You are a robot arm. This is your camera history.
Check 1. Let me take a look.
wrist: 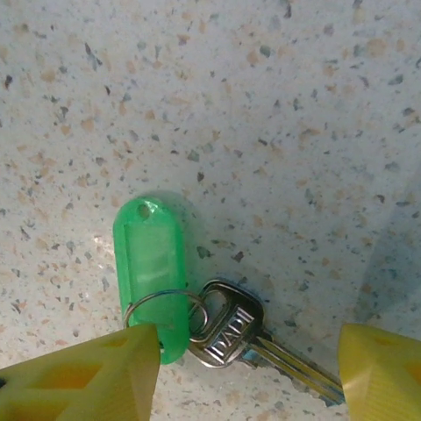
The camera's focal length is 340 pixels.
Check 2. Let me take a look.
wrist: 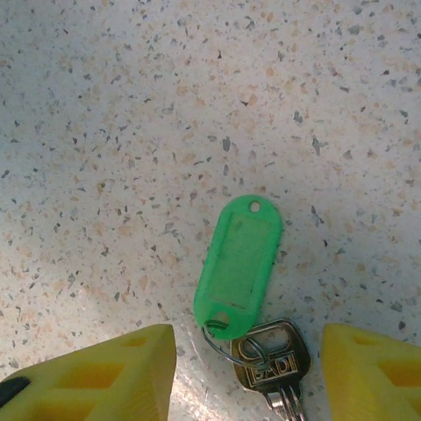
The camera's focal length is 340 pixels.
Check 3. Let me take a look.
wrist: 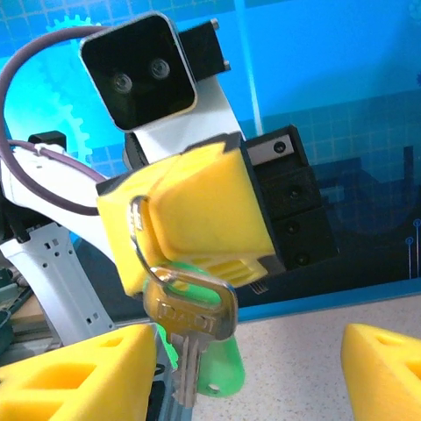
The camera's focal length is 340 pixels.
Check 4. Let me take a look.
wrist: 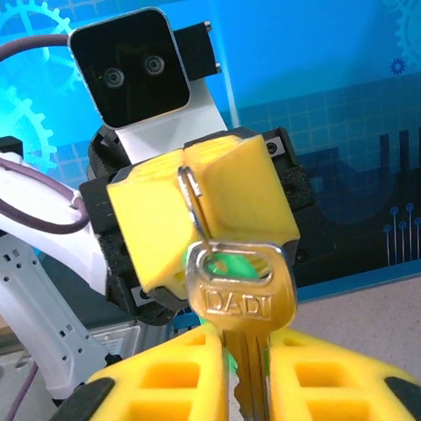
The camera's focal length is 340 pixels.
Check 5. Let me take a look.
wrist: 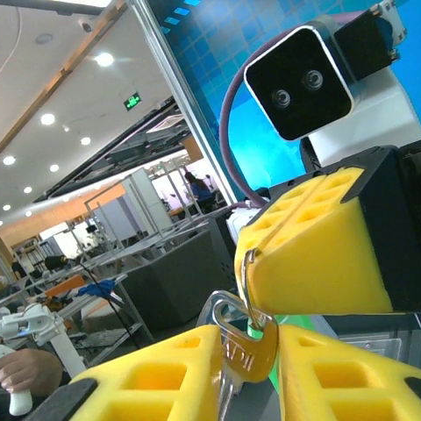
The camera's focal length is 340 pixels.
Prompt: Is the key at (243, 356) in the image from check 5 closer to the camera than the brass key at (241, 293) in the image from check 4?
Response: No

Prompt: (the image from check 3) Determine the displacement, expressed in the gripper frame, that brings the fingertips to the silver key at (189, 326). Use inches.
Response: 0.6 inches left, 0.4 inches up, 0.2 inches back

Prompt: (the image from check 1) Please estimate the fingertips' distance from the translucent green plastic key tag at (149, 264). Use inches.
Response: Approx. 1.3 inches

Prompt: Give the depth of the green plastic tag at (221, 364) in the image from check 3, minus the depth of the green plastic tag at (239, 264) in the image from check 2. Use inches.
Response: -1.0 inches

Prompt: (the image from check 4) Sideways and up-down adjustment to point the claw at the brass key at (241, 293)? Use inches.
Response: 0.1 inches left, 0.9 inches up

